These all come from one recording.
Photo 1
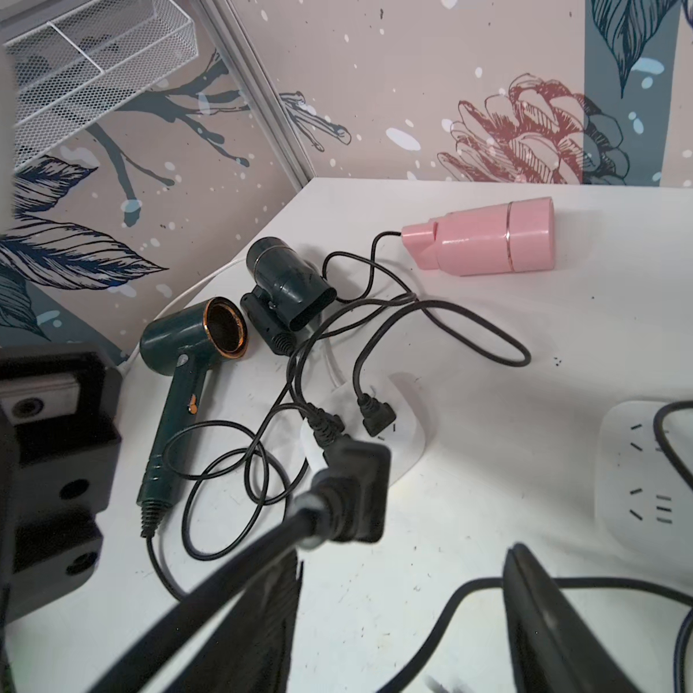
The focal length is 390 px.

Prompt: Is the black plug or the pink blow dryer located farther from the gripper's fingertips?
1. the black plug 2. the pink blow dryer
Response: 2.

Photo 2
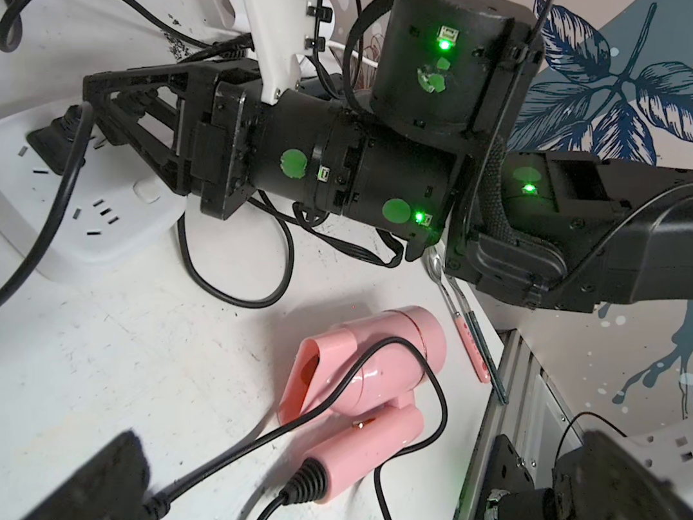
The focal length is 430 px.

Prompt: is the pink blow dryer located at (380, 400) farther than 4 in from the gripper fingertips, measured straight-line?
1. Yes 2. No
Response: 1.

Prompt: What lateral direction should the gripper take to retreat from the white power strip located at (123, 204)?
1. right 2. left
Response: 1.

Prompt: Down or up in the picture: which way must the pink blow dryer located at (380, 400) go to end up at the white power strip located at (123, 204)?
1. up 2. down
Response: 1.

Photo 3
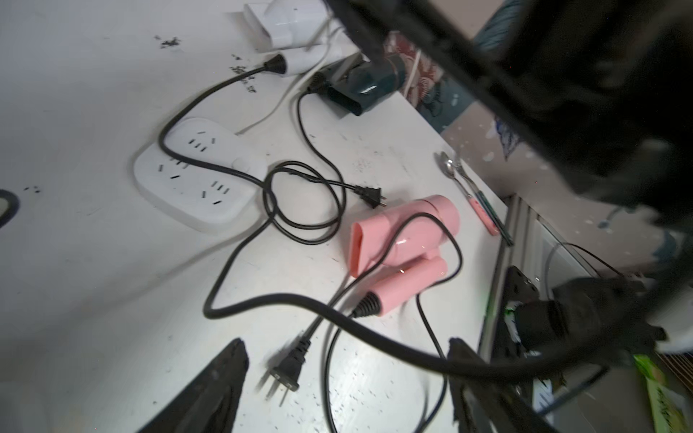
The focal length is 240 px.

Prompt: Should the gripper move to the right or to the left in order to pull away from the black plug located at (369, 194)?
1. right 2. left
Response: 2.

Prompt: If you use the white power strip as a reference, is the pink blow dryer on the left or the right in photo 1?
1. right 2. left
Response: 2.

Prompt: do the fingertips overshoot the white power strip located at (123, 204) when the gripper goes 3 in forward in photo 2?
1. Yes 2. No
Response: 2.

